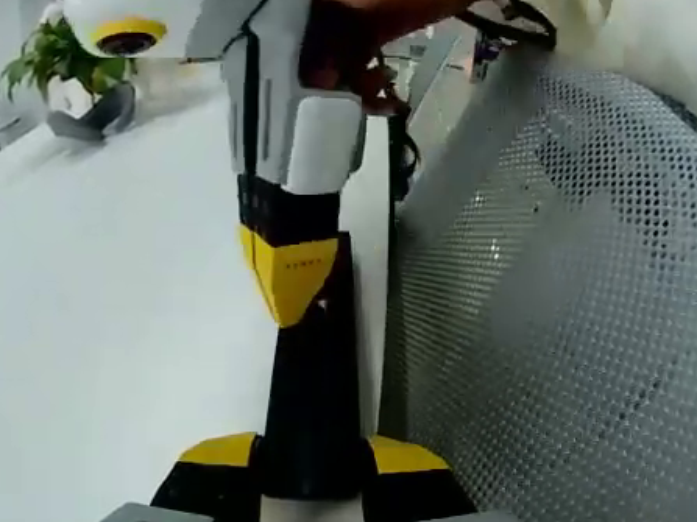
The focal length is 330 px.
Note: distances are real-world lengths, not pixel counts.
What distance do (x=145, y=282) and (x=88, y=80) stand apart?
522mm

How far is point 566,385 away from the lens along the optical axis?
0.089 metres

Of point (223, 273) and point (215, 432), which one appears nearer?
point (215, 432)

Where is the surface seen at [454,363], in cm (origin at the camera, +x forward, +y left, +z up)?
(14.1, -5.0, -4.7)

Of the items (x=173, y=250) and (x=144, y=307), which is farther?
(x=173, y=250)

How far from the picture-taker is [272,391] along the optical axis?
11.8 centimetres

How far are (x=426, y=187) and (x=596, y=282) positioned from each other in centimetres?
14.6

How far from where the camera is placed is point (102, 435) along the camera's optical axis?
0.344 feet

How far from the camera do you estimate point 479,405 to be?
4.71 inches

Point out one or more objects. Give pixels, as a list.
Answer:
- perforated mesh chair (580, 324)

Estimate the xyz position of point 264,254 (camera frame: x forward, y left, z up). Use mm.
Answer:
(119, 31, 2)

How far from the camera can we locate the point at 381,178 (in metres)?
0.297

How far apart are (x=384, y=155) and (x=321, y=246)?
25.3 cm

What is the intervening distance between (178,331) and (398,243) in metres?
0.155

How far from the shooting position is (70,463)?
0.089 meters

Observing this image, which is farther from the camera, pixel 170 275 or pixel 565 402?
pixel 170 275

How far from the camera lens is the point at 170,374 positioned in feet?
0.450

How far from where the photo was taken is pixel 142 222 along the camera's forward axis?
9.14 inches
